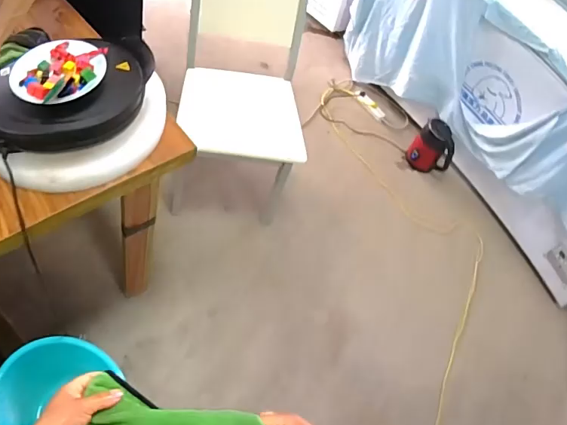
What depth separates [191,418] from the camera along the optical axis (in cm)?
47.5

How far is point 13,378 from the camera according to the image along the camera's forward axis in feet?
3.02

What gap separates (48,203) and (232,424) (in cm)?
55.5

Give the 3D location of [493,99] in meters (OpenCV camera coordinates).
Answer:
(0.906, -0.469, 1.768)

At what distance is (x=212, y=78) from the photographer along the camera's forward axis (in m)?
1.53

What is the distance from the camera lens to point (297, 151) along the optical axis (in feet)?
4.52

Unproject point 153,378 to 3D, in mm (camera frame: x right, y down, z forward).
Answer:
(-396, 528, 1359)

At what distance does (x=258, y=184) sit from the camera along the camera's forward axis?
1.71m

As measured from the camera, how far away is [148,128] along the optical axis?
907 millimetres

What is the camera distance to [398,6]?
6.225 feet

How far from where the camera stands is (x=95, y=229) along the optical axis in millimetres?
1335

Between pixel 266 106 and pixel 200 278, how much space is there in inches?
24.37

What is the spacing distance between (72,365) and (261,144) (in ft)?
2.66

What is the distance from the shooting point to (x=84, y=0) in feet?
3.70

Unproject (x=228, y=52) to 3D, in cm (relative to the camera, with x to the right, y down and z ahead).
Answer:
(-21.8, -72.9, 202.0)
